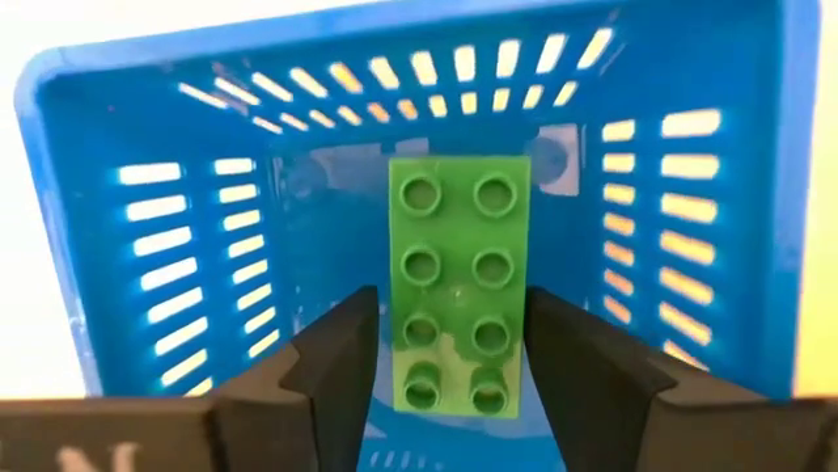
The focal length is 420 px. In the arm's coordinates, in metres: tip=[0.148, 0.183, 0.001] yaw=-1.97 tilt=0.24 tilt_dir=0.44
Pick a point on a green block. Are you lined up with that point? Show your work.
Green block: pixel (456, 282)
Where the gripper would land: (458, 305)
Gap right in the image ≈ 0.000 m
Gap up in the image ≈ 0.008 m
Image right, in the arm's axes = (cos(yaw), sin(yaw)) = (cos(-1.97), sin(-1.97)) = (-0.389, -0.921)
Image up, in the arm's axes = (-sin(yaw), cos(yaw)) = (0.921, -0.389)
Move = gap right × image right + gap up × image up = 0.000 × (-0.389, -0.921) + 0.008 × (0.921, -0.389) = (0.007, -0.003) m
Target = tip + move = (0.148, 0.183) + (0.007, -0.003) = (0.155, 0.180) m
Distance to move = √(0.007² + (-0.003)²) = 0.008 m
Lined up (within 0.02 m)? 0.008 < 0.02, so yes
